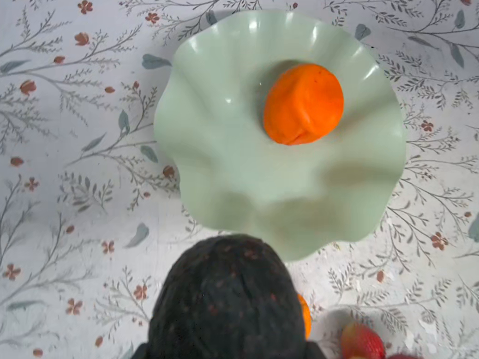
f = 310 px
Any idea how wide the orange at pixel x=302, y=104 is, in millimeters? Approximately 73 millimeters.
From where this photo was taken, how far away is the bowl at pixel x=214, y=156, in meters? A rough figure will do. Its depth is about 0.31 meters.
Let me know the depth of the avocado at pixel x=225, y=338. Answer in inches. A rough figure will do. Roughly 3 inches.
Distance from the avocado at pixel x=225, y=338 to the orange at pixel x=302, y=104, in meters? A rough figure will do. Around 0.24 meters, point to point.
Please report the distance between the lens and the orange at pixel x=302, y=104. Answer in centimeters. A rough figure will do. Approximately 28 centimeters.
